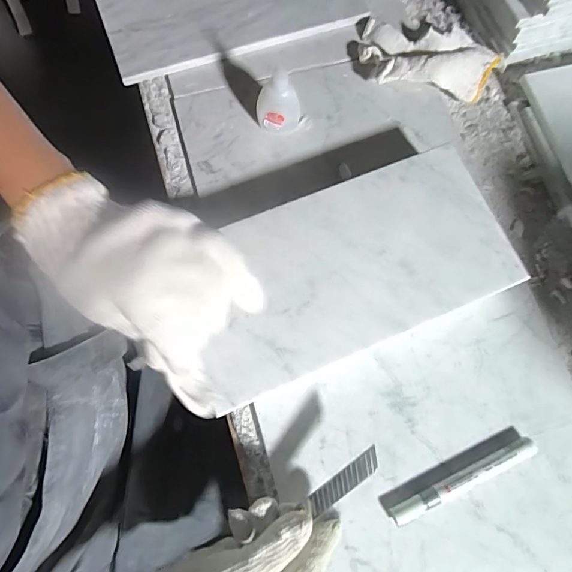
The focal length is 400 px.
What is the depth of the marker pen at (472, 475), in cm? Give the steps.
Edge pixels: (392, 519), (534, 442)
Real size across the line of sight ≈ 14.3 cm
Apparent size = √((534 - 392)² + (519 - 442)²) = 162 px
Distance from the camera = focal length × real size / apparent size = 400 × 14.3 / 162 = 35.3 cm
